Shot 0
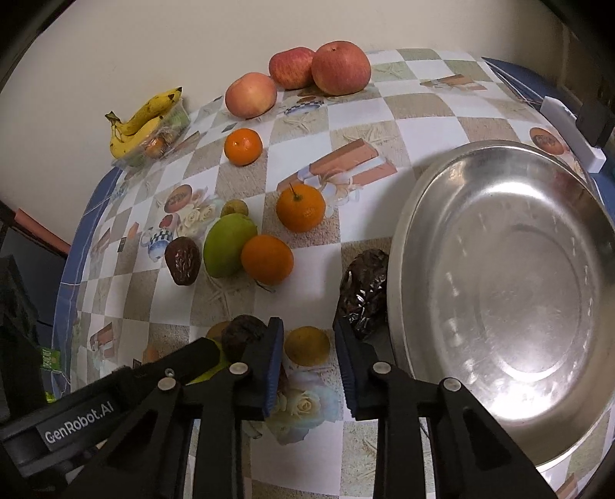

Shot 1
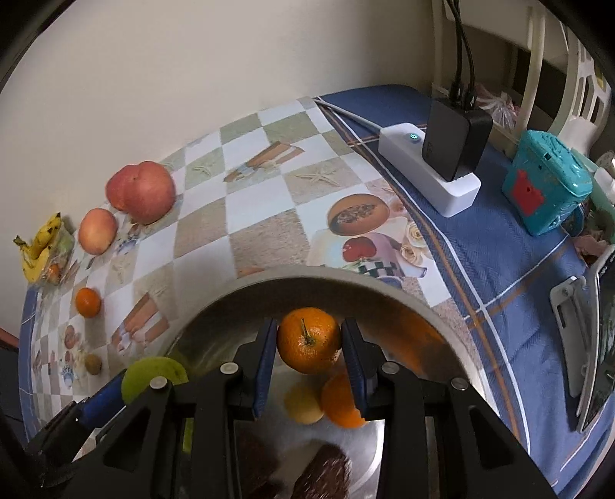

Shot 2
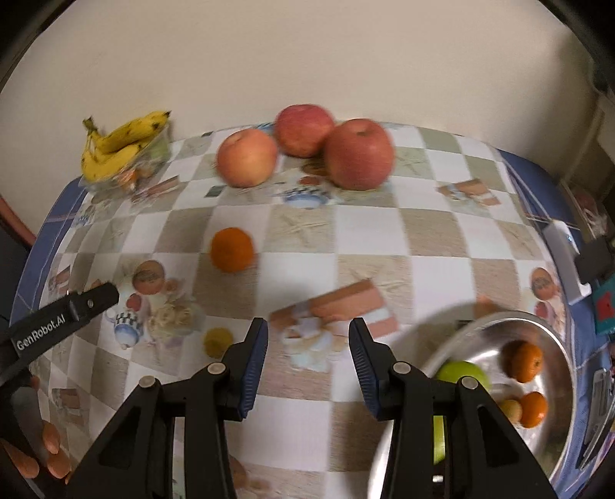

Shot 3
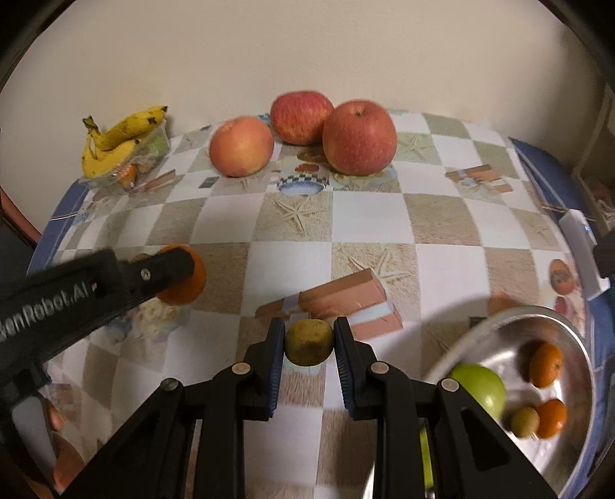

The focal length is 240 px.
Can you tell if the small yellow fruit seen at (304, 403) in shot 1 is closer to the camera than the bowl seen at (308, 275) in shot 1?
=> yes
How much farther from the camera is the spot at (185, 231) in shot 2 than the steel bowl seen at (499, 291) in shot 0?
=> 12.0 cm
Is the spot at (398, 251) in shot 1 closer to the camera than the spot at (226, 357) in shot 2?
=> no
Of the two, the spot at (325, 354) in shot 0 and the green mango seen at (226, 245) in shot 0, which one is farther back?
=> the green mango seen at (226, 245) in shot 0
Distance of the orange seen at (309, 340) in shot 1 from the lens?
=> approximately 11.4 cm
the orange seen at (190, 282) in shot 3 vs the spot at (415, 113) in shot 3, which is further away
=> the spot at (415, 113) in shot 3
